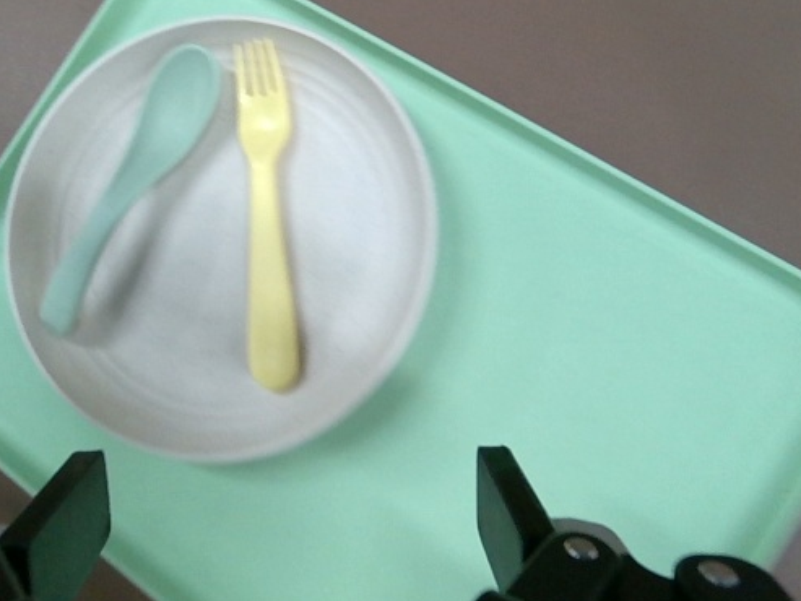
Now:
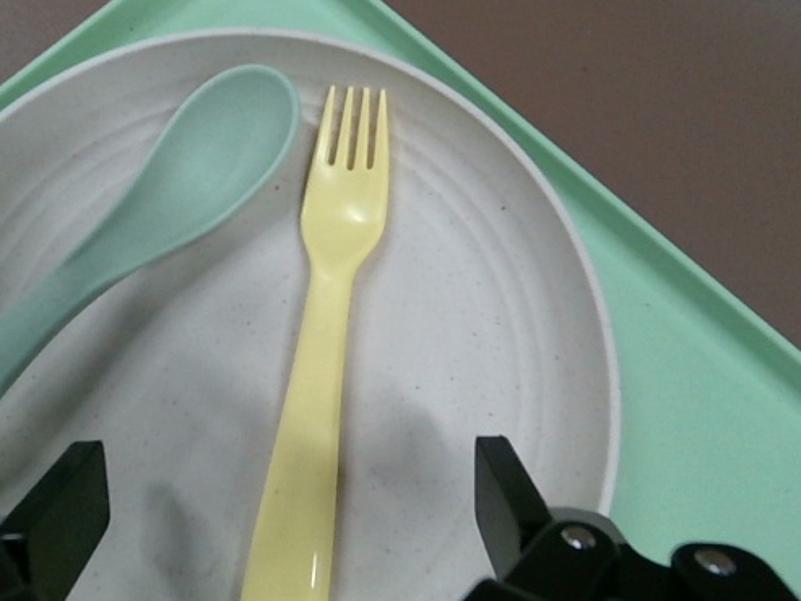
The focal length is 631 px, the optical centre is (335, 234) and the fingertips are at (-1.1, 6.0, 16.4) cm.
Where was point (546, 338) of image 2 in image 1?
[399, 171]
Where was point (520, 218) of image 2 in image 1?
[373, 102]
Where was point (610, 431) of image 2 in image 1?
[429, 224]
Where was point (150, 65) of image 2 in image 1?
[124, 63]
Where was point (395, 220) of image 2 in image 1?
[298, 119]
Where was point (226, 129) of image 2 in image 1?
[180, 90]
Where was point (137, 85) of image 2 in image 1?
[120, 77]
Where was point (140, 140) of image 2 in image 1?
[132, 110]
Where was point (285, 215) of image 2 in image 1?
[229, 133]
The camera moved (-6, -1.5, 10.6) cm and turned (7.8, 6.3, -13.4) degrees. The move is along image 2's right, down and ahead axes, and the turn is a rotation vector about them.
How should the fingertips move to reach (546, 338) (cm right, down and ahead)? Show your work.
Match in image 1: (399, 171)
Lens distortion: small
Corrected for the turn = (399, 171) rotated by (-7.8, -6.3, 13.4) degrees = (333, 265)
Parallax in x = 333 - 546 = -213 px
Pixels from centre = 333 - 335 = -2 px
Depth = (focal length × move right - pixels from centre × move ahead) / parallax = (631 × (-6) - (-2) × 10.6) / (-213) = (-3786 - (-21.2)) / (-213) = -3764.8 / (-213) = 17.7 cm
Right of the camera = (x - centre x) × depth / focal length = (546 - 335) × 17.7 / 631 = 5.9 cm
Down from the camera = (y - centre y) × depth / focal length = (338 - 234) × 17.7 / 631 = 2.9 cm
Offset = (right, down, depth) - fingertips = (5.9, 2.9, 17.7) - (-1.1, 6.0, 16.4) = (7.0, -3.1, 1.3) cm
Between the fingers? no
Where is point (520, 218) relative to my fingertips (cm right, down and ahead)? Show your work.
Match in image 1: (373, 102)
Lens distortion: small
Corrected for the turn = (373, 102) rotated by (-7.8, -6.3, 13.4) degrees = (323, 193)
Parallax in x = 323 - 520 = -197 px
Pixels from centre = 323 - 335 = -12 px
Depth = (focal length × move right - pixels from centre × move ahead) / parallax = (631 × (-6) - (-12) × 10.6) / (-197) = (-3786 - (-127.2)) / (-197) = -3658.8 / (-197) = 18.6 cm
Right of the camera = (x - centre x) × depth / focal length = (520 - 335) × 18.6 / 631 = 5.5 cm
Down from the camera = (y - centre y) × depth / focal length = (218 - 234) × 18.6 / 631 = -0.5 cm
Offset = (right, down, depth) - fingertips = (5.5, -0.5, 18.6) - (-1.1, 6.0, 16.4) = (6.6, -6.5, 2.2) cm
Between the fingers? no
